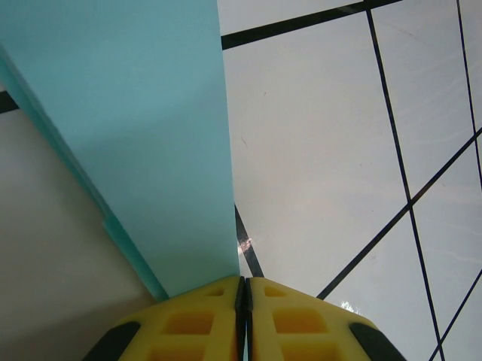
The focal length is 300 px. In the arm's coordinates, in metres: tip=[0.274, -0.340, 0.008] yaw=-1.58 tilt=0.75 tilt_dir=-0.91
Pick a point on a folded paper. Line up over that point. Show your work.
Folded paper: at (142, 127)
Spot straight below the gripper: (238, 287)
Error right in the picture ≈ -0.032 m
Error up in the picture ≈ 0.048 m
Picture right, in the arm's axes = (cos(yaw), sin(yaw)) = (cos(-1.58), sin(-1.58)) = (-0.009, -1.000)
Picture up, in the arm's axes = (-sin(yaw), cos(yaw)) = (1.000, -0.009)
Move = error right * picture right + error up * picture up = -0.032 * (-0.009, -1.000) + 0.048 * (1.000, -0.009) = (0.048, 0.032) m
Target = tip + move = (0.274, -0.340) + (0.048, 0.032) = (0.322, -0.308) m
Distance to move = sqrt(0.048^2 + 0.032^2) = 0.058 m
Already lined up (within 0.02 m)? 0.058 >= 0.02, so no
